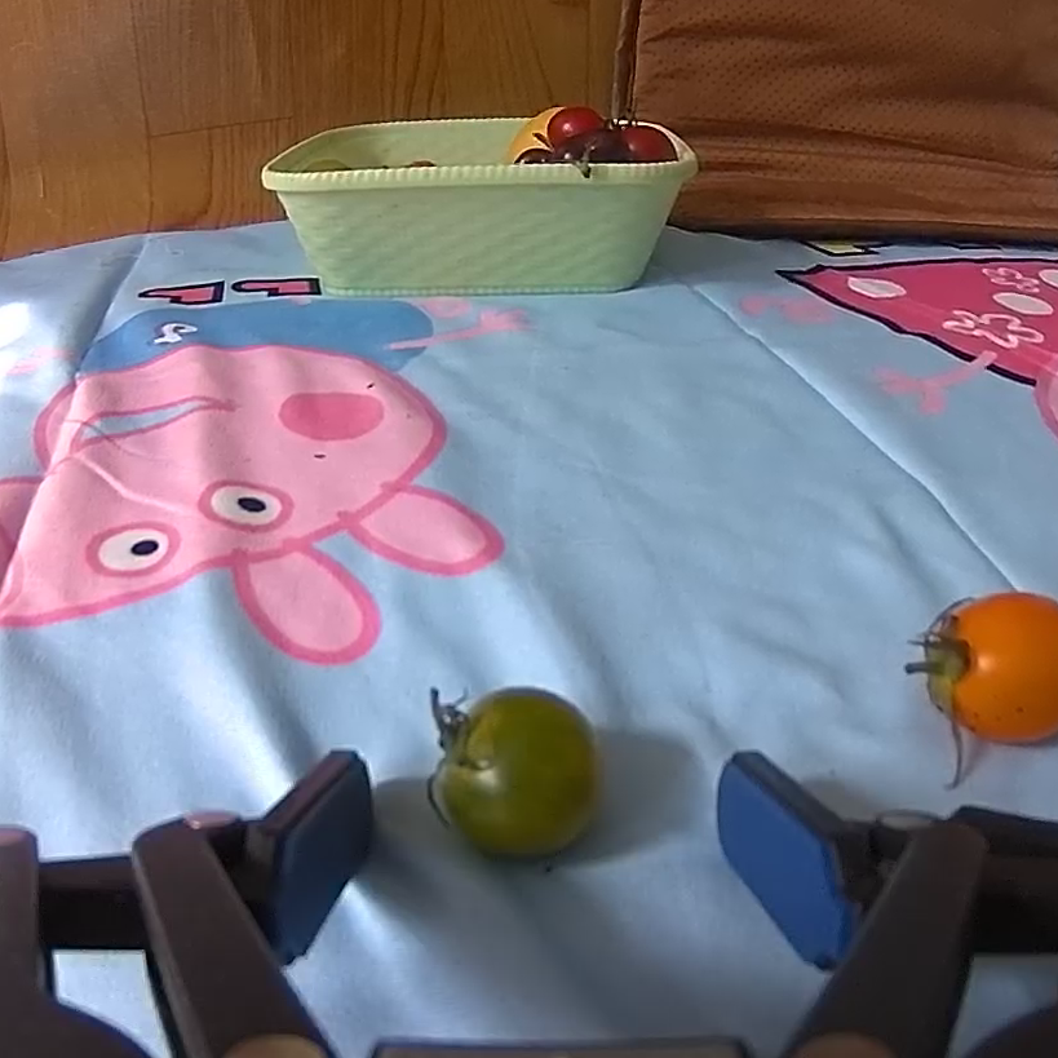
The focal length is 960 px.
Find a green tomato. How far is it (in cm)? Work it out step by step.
Pixel: (517, 788)
Opposite edges: (515, 689), (515, 860)
Span in the image = 860 - 689 = 171 px
Physical span ≈ 2.8 cm
Depth = focal length · physical span / span in the image = 960 · 2.8 / 171 = 15.7 cm
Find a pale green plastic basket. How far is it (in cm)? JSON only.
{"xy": [485, 231], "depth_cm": 34.8}
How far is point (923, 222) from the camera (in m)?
0.46
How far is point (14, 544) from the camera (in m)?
0.22
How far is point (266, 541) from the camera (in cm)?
22.2
